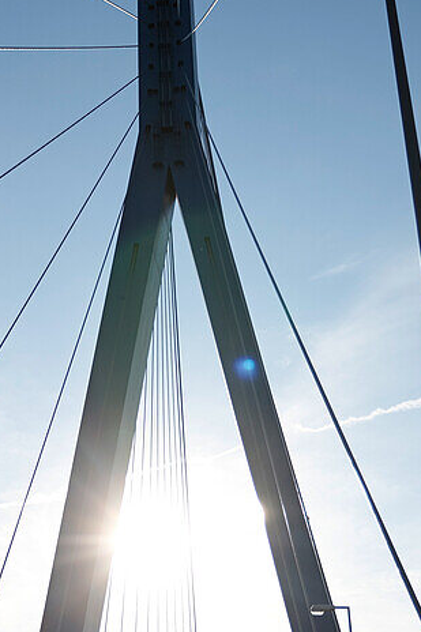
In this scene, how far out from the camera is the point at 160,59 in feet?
70.7

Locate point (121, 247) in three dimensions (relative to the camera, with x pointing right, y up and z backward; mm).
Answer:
(-1384, 1055, -19176)

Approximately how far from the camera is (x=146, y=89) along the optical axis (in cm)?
2113

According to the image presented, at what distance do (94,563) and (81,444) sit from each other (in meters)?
1.81

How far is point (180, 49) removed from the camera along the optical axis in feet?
70.8

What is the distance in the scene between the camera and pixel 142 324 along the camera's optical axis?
19055 mm

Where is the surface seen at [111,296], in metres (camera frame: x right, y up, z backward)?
(-1.55, 0.29, -19.05)

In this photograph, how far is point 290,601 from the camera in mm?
18975

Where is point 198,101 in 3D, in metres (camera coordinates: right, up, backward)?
(-0.21, 3.62, -21.23)

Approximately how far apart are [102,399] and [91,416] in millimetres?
315

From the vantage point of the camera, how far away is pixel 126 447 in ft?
60.5

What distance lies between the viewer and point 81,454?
58.8 feet

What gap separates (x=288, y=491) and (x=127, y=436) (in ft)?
8.65

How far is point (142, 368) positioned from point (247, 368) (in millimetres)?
1699

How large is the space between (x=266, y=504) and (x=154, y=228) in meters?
4.72

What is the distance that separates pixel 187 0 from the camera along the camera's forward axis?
2242 cm

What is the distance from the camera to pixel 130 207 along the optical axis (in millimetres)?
19725
